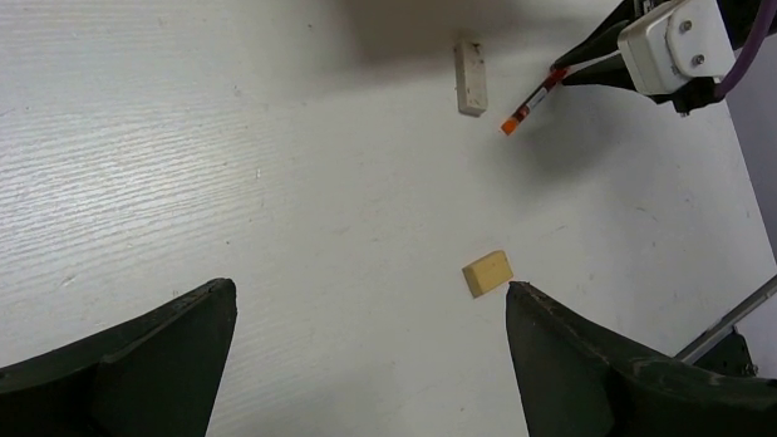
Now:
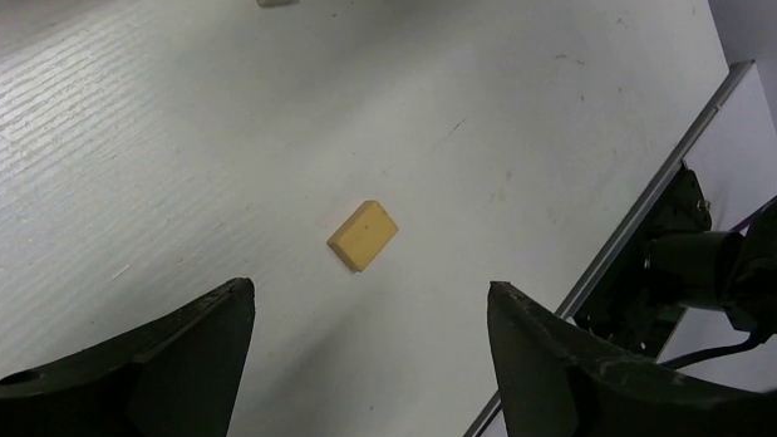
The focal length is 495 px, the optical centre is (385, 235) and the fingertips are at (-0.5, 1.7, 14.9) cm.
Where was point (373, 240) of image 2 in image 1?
[495, 276]
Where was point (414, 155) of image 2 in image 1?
[530, 234]
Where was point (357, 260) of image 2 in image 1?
[482, 284]
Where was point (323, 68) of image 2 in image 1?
[486, 158]
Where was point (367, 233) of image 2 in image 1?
[493, 269]
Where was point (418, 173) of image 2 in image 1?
[531, 248]
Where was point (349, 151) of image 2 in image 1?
[490, 214]
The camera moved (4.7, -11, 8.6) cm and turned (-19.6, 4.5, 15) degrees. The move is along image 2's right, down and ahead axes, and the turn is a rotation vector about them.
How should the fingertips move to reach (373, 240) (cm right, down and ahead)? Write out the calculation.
Same point in image 1: (495, 276)
Lens distortion: small
Corrected for the turn = (495, 276) rotated by (19.6, -4.5, -15) degrees = (443, 80)
Shift in y = 80 - 240 = -160 px
Pixels from centre = 80 - 235 = -155 px
Depth = (focal length × move down - pixels from centre × move ahead) / shift = (495 × (-11) - (-155) × 8.6) / (-160) = (-5445 - (-1333)) / (-160) = -4112 / (-160) = 25.7 cm
Right of the camera = (x - centre x) × depth / focal length = (373 - 385) × 25.7 / 495 = -0.6 cm
Down from the camera = (y - centre y) × depth / focal length = (240 - 235) × 25.7 / 495 = 0.3 cm
From the fingertips = (right, down, depth) - fingertips = (-0.6, 0.3, 25.7) - (-0.5, 1.7, 14.9) = (-0.1, -1.4, 10.8) cm
Between the fingers? no
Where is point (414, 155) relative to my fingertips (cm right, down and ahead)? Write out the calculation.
Same point in image 1: (530, 234)
Lens distortion: small
Corrected for the turn = (530, 234) rotated by (19.6, -4.5, -15) degrees = (469, 26)
Shift in y = 26 - 155 = -129 px
Pixels from centre = 26 - 235 = -209 px
Depth = (focal length × move down - pixels from centre × move ahead) / shift = (495 × (-11) - (-209) × 8.6) / (-129) = (-5445 - (-1797.4)) / (-129) = -3647.6 / (-129) = 28.3 cm
Right of the camera = (x - centre x) × depth / focal length = (414 - 385) × 28.3 / 495 = 1.7 cm
Down from the camera = (y - centre y) × depth / focal length = (155 - 235) × 28.3 / 495 = -4.6 cm
From the fingertips = (right, down, depth) - fingertips = (1.7, -4.6, 28.3) - (-0.5, 1.7, 14.9) = (2.2, -6.3, 13.4) cm
Between the fingers? no
